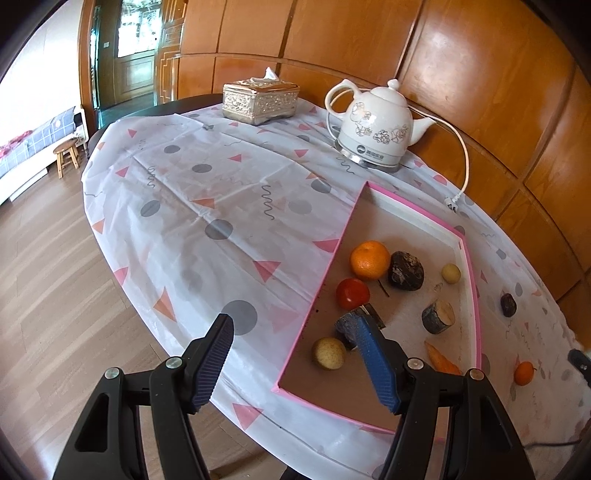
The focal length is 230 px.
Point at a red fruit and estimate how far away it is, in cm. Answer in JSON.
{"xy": [353, 294], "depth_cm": 18.7}
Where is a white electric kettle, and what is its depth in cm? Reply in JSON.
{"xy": [377, 129], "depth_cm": 35.5}
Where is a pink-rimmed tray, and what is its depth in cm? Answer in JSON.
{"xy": [406, 225], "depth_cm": 30.7}
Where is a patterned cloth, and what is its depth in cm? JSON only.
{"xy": [207, 207], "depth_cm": 25.1}
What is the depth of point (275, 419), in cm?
14.7
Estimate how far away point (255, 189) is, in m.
0.293
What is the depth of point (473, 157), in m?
0.368
